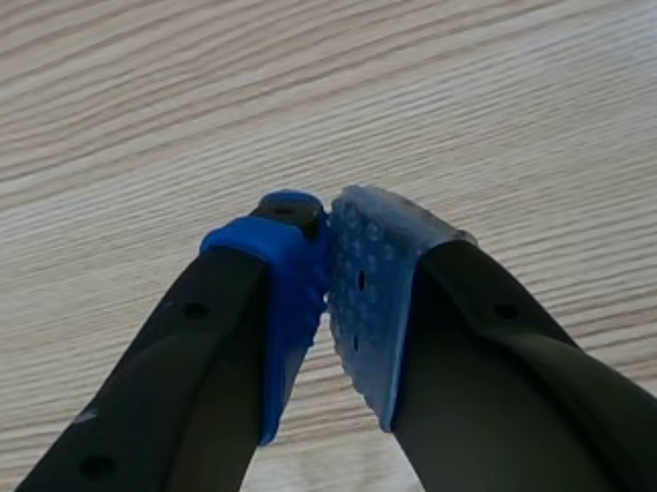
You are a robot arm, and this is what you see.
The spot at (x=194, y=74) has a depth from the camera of 9.0 in.
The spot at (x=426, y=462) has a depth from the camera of 4.2 in.
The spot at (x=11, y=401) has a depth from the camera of 9.1 in.
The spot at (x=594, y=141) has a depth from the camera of 7.4 in.
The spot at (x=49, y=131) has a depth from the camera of 9.6 in.
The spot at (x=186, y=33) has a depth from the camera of 9.1 in.
